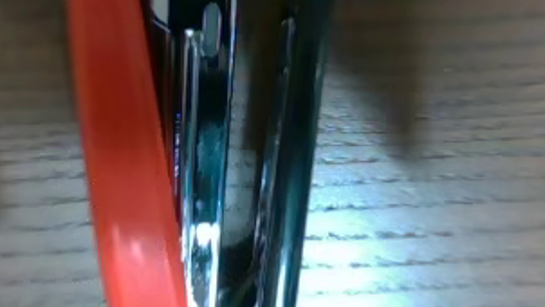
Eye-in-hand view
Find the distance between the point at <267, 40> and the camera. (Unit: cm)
10.5
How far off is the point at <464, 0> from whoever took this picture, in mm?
107
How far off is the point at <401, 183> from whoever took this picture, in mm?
120
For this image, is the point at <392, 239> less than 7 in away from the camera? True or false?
true
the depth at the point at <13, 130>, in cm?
10.6
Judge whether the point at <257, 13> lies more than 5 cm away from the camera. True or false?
true
